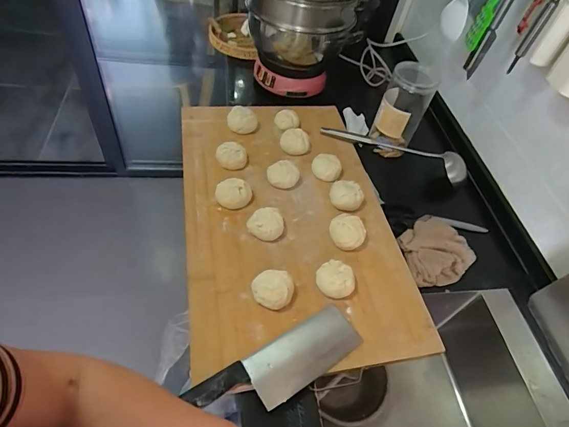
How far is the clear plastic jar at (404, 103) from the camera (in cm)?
83.3
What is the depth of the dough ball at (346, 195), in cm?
73.0
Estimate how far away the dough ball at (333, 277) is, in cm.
61.0
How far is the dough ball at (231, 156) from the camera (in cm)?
77.0
